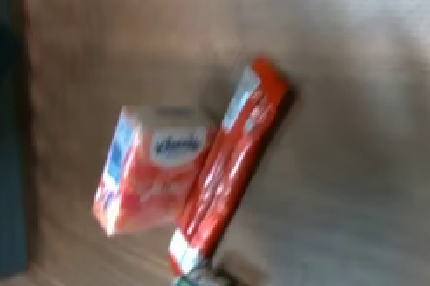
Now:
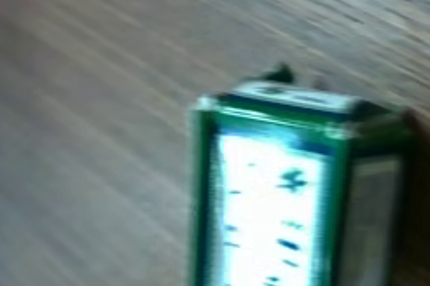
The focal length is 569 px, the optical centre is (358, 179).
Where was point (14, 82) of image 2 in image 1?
[323, 237]
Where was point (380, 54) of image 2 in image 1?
out of view
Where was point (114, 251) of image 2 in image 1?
out of view
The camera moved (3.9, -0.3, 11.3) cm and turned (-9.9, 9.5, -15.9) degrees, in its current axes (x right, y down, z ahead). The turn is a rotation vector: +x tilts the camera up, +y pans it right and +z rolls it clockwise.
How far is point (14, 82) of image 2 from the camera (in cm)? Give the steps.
Match in image 1: (323, 237)
Lens distortion: small
Corrected for the turn = (323, 237) rotated by (9.9, -9.5, 15.9) degrees = (226, 114)
Parallax in x = 226 - 14 = 212 px
Pixels from centre = 226 - 358 = -132 px
Depth = (focal length × move right - pixels from centre × move ahead) / parallax = (569 × 3.9 - (-132) × 11.3) / 212 = (2219.1 - (-1491.6)) / 212 = 3710.7 / 212 = 17.5 cm
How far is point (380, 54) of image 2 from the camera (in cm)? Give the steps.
Match in image 1: out of view, so can't triangulate
Estimated depth ≈ 11.3 cm
